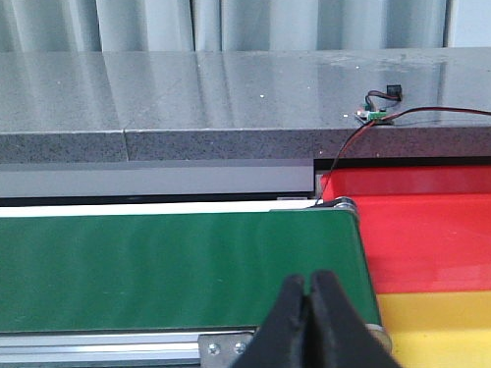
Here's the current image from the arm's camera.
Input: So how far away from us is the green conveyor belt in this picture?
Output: 34.6 centimeters
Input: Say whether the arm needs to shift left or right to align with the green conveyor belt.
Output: left
